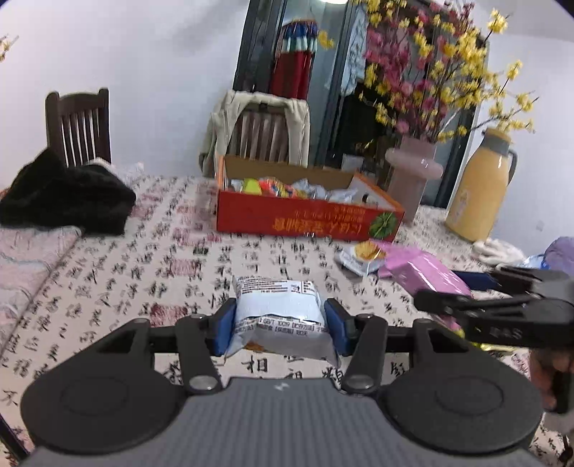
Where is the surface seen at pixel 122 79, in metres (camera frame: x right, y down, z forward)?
(-1.002, -0.986, 1.228)

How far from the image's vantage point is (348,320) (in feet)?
0.347

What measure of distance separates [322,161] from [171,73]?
52.58 inches

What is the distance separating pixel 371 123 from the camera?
11.711 feet

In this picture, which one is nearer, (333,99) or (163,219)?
(163,219)

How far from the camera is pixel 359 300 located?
32.1cm

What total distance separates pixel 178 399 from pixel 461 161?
3069mm

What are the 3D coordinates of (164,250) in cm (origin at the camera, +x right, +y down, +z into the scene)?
(-16.1, 1.6, 33.9)

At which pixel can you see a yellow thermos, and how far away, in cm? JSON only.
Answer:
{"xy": [481, 190], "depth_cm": 54.5}

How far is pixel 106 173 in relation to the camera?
0.438 meters

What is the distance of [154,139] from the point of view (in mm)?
1585

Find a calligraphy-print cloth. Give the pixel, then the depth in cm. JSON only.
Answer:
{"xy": [144, 273], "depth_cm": 29.0}

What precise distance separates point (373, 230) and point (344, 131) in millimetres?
3441

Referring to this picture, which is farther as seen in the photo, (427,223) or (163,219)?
(427,223)

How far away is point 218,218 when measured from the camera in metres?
0.394

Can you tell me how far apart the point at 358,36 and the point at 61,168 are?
8.573ft

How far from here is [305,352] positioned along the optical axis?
12.1 centimetres

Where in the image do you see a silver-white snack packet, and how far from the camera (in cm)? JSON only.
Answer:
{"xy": [278, 309], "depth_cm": 12.6}

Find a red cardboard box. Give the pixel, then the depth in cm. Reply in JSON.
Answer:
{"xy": [309, 219], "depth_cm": 42.2}

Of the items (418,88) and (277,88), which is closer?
(418,88)

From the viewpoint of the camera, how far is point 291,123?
4.145 feet
